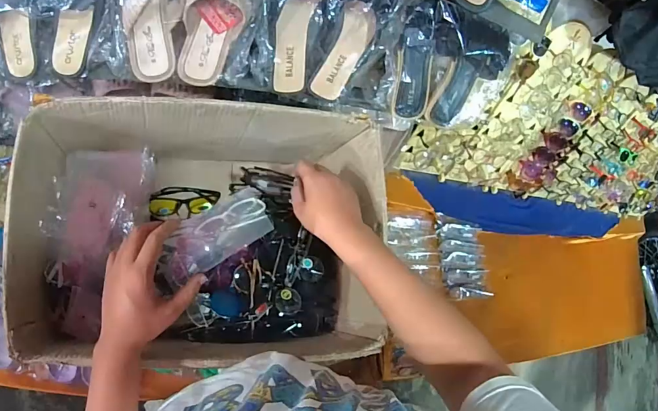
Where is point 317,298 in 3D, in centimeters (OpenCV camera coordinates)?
(-1.9, 16.2, 69.9)

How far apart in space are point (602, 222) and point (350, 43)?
128.9 centimetres

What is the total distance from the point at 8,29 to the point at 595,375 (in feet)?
9.64

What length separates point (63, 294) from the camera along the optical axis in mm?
519

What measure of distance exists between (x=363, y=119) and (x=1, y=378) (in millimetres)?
839

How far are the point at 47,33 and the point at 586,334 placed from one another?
1.69 m

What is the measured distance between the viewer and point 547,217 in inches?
48.22

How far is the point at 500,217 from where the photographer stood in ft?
3.85

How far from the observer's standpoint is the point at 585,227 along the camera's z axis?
1.28 m

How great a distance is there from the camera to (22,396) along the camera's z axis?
105.9 centimetres

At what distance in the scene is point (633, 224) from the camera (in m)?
1.42

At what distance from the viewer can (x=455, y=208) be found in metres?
1.13

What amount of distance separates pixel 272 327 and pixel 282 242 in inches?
5.67

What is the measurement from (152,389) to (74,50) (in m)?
0.64

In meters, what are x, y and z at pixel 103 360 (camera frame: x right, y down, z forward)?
(-0.249, 0.170, 0.374)

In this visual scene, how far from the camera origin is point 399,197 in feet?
3.22

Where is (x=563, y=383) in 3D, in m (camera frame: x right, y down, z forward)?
(1.332, 0.947, 1.817)

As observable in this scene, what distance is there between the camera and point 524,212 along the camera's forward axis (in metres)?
1.19
